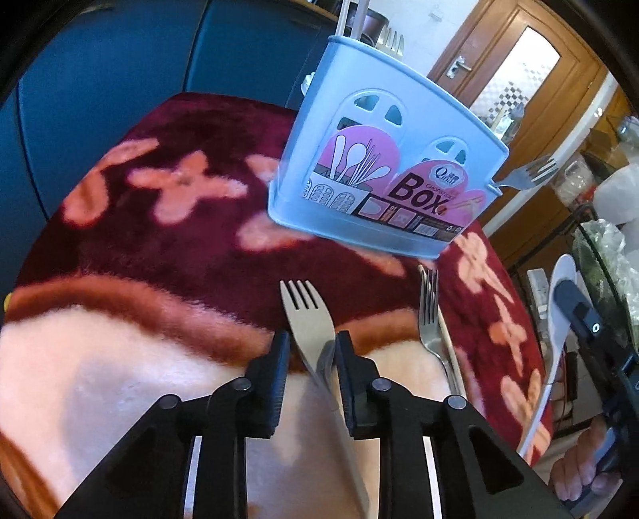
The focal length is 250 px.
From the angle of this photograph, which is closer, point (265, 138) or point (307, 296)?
point (307, 296)

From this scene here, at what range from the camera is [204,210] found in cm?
16.3

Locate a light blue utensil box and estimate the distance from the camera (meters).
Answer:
(383, 159), 0.141 meters

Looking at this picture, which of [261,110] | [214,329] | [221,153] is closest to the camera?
[214,329]

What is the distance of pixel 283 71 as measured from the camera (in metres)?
0.603

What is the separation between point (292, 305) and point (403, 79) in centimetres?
14.3

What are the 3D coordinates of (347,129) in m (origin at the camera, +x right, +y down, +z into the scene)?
(0.019, -0.084, 0.126)

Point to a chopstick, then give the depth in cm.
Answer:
(447,339), 17.0 cm

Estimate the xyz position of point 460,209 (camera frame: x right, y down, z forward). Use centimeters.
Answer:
(12.8, -5.6, 18.4)

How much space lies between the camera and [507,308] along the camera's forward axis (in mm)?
252

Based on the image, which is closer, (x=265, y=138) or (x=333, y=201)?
(x=333, y=201)

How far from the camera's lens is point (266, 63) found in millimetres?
516

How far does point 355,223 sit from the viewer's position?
18.9 centimetres

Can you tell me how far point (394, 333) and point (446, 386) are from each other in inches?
2.36

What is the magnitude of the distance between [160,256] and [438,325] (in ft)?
0.664

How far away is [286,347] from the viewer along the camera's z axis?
0.356 ft

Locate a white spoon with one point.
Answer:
(564, 267)

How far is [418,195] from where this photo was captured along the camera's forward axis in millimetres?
166

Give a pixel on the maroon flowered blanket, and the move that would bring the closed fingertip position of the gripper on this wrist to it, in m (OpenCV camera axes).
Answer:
[159, 248], offset (-0.093, -0.050, -0.003)

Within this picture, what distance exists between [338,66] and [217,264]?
13.4 cm

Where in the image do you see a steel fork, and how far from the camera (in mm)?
(305, 315), 132 mm

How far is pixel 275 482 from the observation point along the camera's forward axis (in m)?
0.082
